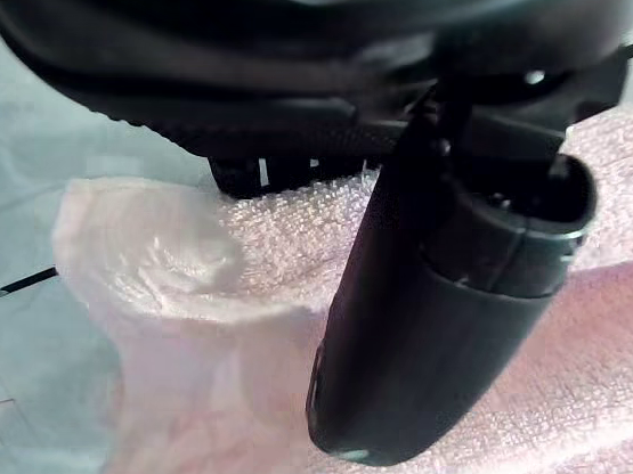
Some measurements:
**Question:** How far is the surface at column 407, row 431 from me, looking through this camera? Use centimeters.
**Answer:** About 7.2 cm

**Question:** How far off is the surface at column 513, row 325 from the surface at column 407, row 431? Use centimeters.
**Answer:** About 3.5 cm

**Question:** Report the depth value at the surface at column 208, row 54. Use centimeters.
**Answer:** About 5.1 cm

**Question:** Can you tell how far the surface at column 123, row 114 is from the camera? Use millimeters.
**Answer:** About 65 mm

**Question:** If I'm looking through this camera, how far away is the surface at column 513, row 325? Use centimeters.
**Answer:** About 5.8 cm

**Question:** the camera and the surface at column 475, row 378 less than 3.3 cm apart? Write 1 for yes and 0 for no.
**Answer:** 0

